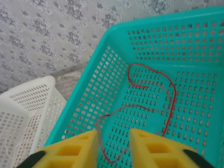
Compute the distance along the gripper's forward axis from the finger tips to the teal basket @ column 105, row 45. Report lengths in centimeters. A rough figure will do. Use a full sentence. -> In the pointing direction, the distance still to close between the jaws and the teal basket @ column 105, row 45 is 23 cm.
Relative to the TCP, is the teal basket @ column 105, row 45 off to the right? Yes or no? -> no
